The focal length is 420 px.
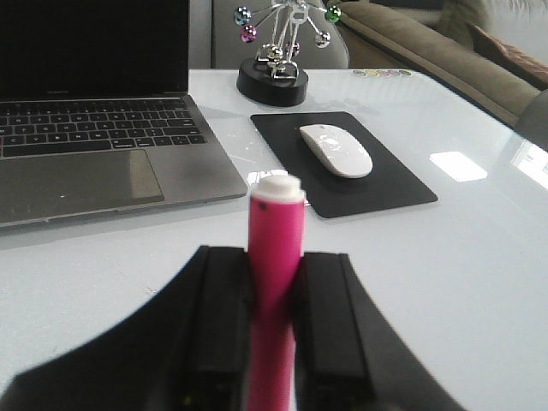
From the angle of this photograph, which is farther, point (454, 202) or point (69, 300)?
point (454, 202)

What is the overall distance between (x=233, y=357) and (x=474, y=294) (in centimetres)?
36.8

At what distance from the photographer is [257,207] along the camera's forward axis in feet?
0.34

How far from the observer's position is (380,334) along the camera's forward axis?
0.08 m

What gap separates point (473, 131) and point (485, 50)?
781 mm

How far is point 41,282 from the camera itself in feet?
1.00

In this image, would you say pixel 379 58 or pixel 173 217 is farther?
pixel 379 58

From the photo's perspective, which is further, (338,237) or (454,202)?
(454,202)

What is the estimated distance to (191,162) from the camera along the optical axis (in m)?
0.44

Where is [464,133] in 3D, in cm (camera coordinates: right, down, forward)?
(29.8, -8.4, 66.4)

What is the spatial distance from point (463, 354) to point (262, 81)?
0.41 meters

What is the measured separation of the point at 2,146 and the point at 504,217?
0.54m

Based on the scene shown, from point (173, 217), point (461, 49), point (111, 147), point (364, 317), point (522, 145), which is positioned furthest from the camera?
point (461, 49)

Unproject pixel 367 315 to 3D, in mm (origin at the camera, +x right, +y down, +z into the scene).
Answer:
(19, 27, 88)

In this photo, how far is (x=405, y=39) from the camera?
1.35 metres

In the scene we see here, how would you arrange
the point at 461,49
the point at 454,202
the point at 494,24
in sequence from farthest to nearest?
the point at 494,24
the point at 461,49
the point at 454,202

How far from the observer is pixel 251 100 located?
607 mm

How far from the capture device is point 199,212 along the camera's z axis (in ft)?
1.30

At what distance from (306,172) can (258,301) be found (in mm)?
379

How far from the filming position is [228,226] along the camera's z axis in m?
0.39

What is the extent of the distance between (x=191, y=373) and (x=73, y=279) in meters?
0.28

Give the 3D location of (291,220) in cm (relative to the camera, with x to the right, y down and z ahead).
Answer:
(0.4, 0.8, 10.3)

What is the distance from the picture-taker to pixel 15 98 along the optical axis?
0.47m
